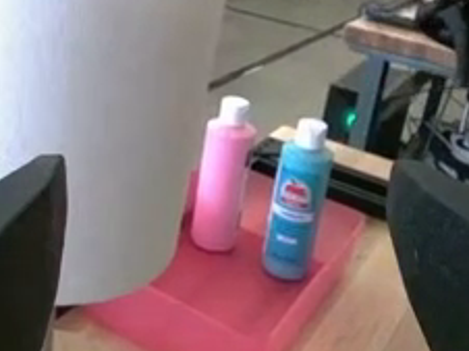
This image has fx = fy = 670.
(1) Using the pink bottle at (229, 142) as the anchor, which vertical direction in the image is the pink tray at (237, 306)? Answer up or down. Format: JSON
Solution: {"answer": "down"}
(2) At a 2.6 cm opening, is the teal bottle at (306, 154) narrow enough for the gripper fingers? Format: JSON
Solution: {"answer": false}
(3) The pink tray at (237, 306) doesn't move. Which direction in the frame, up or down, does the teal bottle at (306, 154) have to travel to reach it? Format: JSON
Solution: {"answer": "down"}
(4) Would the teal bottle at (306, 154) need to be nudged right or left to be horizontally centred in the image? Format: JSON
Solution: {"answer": "left"}
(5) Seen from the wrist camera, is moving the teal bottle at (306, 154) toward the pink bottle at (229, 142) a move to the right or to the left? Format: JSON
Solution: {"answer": "left"}
